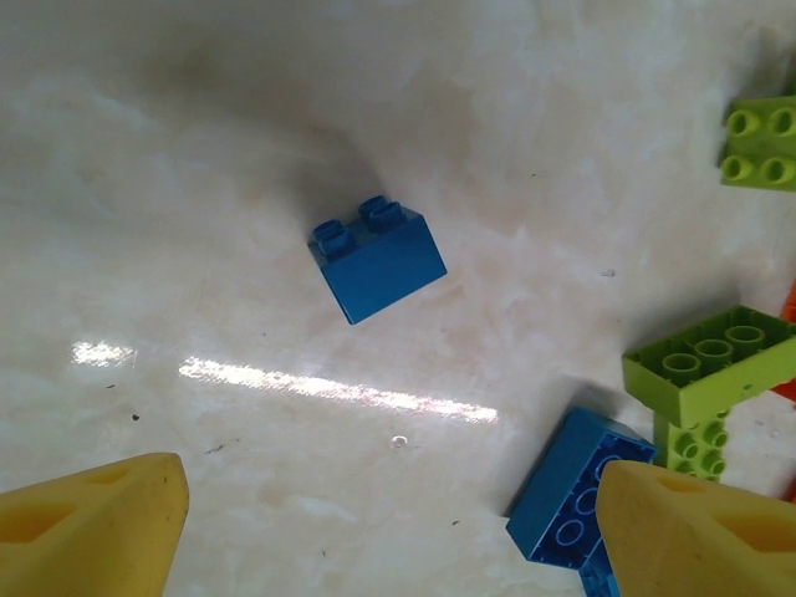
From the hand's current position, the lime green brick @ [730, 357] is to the right.
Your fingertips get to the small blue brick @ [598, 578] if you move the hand 9.4 centimeters to the right, 13.9 centimeters down and 7.5 centimeters forward.
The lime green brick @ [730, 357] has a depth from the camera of 19.4 centimeters.
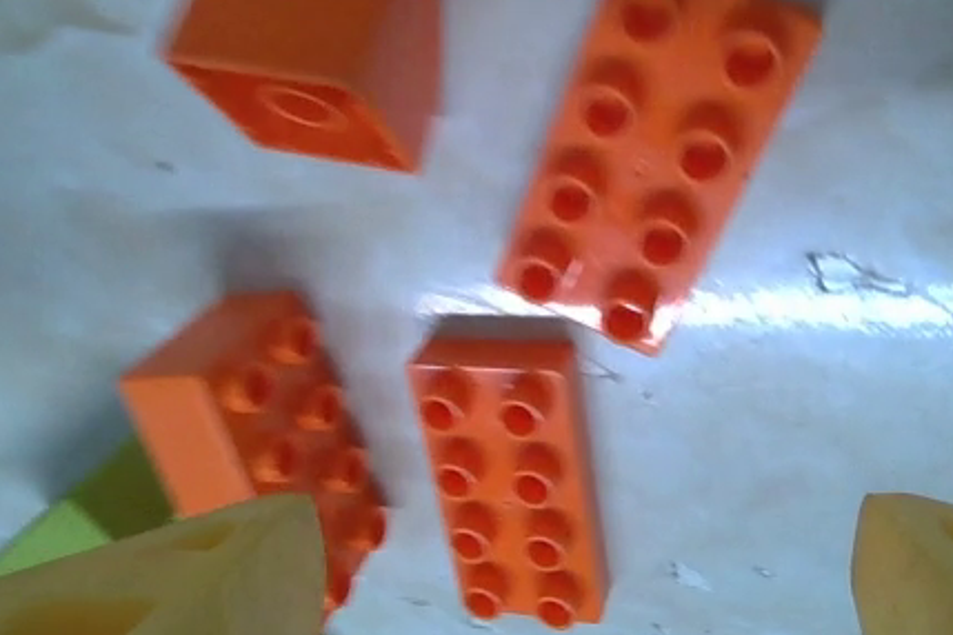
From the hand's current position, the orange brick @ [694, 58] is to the right.
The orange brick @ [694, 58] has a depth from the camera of 12.8 centimeters.
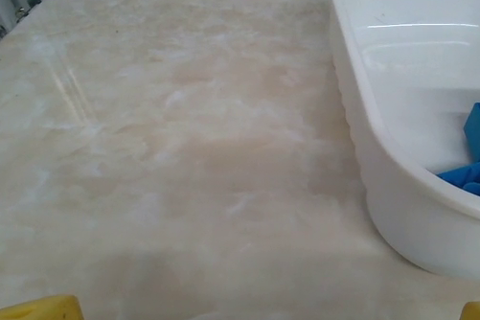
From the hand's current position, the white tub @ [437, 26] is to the right.
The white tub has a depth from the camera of 29.5 centimeters.
